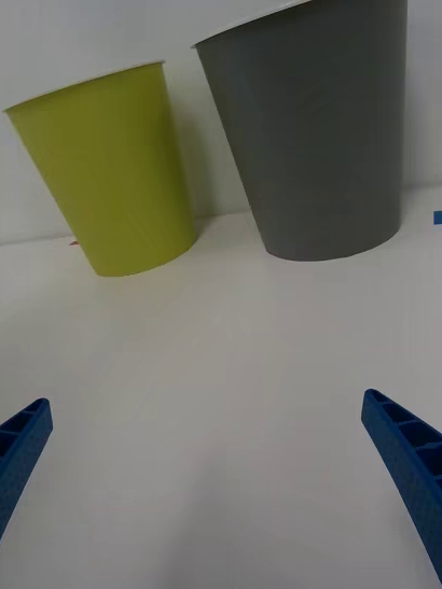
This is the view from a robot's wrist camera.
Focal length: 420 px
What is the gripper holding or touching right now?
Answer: Nothing
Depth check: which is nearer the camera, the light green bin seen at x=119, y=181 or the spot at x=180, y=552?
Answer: the spot at x=180, y=552
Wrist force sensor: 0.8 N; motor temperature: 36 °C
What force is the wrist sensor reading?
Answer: 0.8 N
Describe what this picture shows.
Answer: A yellow-green tapered container and a dark gray one stand side by side on a white surface against a pale wall, with two blue gripper fingers at the lower edges of the view.
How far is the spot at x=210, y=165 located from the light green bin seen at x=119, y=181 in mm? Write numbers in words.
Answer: one hundred ninety-three millimetres
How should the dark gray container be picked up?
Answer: Grip its rim gently, keeping it upright
